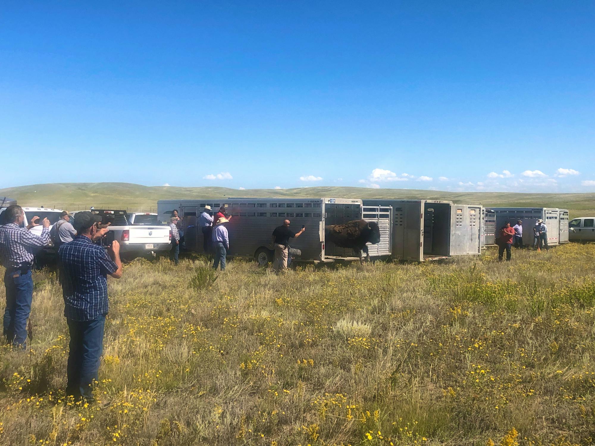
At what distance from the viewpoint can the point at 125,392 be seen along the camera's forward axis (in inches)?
168

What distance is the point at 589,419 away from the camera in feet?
13.9

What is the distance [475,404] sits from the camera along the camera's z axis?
174 inches

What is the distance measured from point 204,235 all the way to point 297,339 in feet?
30.5

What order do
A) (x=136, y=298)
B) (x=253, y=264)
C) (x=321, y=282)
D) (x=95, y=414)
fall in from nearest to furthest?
(x=95, y=414)
(x=136, y=298)
(x=321, y=282)
(x=253, y=264)

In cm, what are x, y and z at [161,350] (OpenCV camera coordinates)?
(-174, 162, 577)

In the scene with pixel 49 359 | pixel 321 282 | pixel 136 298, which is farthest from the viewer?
pixel 321 282

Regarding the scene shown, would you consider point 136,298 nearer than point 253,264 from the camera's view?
Yes

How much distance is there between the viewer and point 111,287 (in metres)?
10.3

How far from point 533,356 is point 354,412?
9.84 ft

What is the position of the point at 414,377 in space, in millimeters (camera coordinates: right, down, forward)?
(1351, 1776, 5211)

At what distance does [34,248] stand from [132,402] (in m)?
2.93

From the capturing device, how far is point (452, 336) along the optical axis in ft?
21.4

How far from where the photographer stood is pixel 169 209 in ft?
58.7

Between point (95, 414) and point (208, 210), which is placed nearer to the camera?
point (95, 414)

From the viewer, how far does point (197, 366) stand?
17.6ft

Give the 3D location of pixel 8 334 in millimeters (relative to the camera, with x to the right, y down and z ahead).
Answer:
(-3768, 1455, 5895)

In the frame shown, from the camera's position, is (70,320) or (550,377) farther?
(550,377)

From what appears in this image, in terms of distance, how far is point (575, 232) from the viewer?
89.6 feet

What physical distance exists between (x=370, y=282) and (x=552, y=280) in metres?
4.46

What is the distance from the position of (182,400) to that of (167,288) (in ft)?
20.3

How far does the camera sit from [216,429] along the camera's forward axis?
395 cm

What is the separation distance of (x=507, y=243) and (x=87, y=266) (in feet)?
49.2
